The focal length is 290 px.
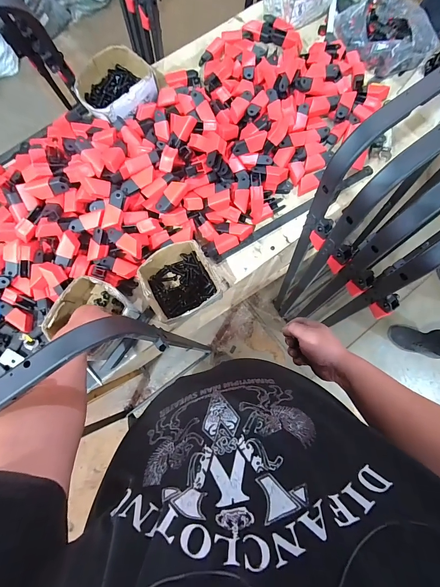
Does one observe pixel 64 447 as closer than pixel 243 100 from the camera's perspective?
Yes

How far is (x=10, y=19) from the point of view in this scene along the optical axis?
58.9cm

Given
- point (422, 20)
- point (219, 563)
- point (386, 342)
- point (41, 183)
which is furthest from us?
point (386, 342)

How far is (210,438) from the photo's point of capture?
0.289 meters

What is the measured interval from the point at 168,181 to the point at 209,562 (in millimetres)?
620

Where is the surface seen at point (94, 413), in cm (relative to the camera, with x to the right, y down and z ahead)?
(-57.7, 55.0, 134.6)

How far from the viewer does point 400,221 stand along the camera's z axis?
41.2 cm

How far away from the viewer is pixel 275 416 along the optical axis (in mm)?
296

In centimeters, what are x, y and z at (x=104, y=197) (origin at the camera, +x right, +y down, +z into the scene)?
(-25.1, -21.0, 62.4)

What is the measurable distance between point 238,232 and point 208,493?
0.530m

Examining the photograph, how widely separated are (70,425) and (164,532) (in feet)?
0.780

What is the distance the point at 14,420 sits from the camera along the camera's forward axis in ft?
1.115

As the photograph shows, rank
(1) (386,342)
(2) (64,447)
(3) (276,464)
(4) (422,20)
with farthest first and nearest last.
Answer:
(1) (386,342), (4) (422,20), (2) (64,447), (3) (276,464)

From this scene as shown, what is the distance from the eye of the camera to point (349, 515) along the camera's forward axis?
200 millimetres

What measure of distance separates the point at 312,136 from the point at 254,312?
89.4 centimetres

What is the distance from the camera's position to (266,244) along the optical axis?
0.700 m

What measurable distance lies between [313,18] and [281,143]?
1.607 ft

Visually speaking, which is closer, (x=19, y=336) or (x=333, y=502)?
(x=333, y=502)

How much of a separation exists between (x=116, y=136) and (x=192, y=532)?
0.720 m

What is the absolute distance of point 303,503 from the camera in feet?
0.709

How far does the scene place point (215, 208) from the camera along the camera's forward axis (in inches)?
26.14

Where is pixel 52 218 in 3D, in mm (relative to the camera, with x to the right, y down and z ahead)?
(-358, -163, 618)
